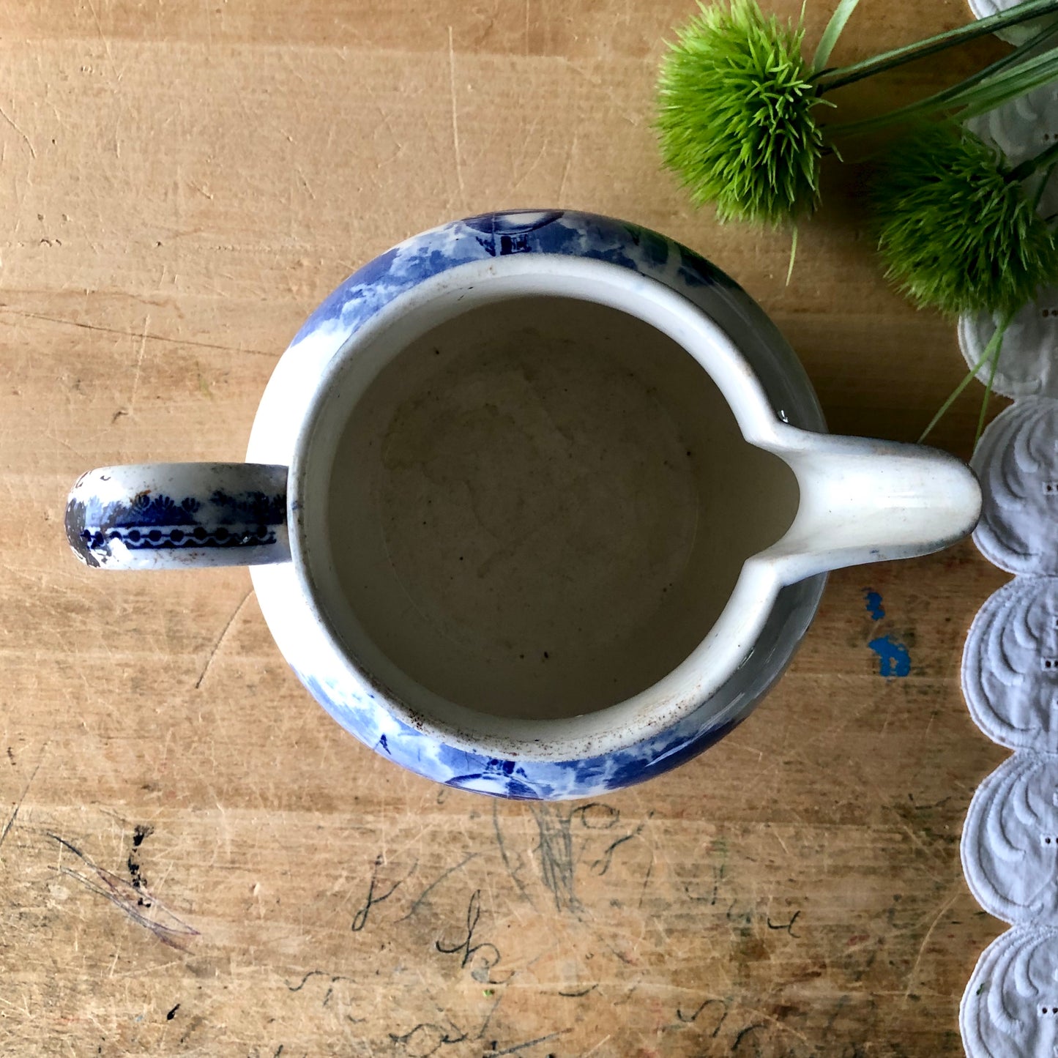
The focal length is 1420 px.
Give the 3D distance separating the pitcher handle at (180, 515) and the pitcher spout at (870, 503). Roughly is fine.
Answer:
18 cm
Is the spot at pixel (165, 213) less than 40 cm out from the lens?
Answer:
no
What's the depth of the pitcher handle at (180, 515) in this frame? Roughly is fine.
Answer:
36 cm
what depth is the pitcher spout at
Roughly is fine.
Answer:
38 cm
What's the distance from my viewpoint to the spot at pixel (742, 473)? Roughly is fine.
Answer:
46 cm
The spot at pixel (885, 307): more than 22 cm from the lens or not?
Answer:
yes
